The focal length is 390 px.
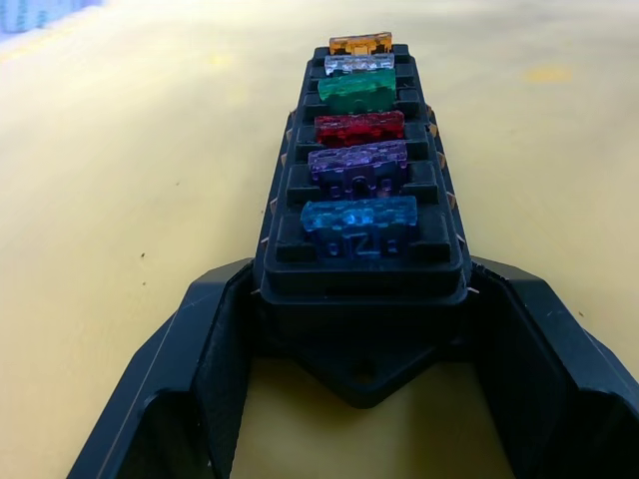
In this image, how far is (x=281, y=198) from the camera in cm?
9.1

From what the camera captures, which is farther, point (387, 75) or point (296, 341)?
point (387, 75)

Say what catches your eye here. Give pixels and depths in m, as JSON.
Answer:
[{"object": "fuse box", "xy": [361, 225], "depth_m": 0.072}]

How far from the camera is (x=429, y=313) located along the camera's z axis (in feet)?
0.24

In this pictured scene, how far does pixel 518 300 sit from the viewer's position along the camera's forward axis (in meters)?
0.07

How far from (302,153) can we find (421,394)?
0.213 ft

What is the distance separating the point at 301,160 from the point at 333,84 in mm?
32

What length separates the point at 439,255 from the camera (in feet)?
0.24

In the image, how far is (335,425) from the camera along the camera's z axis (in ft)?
0.27

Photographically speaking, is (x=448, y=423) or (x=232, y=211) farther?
(x=232, y=211)

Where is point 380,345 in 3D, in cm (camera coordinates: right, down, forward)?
(1.2, 2.0, 7.6)

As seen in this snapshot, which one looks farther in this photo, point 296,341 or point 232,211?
point 232,211

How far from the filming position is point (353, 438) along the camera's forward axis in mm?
79

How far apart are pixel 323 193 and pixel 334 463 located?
57 millimetres

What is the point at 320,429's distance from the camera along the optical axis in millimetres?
81

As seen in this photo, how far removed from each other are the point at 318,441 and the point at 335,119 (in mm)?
80

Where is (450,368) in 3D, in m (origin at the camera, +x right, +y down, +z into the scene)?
(0.029, 0.027, 0.085)

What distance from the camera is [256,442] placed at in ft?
0.26
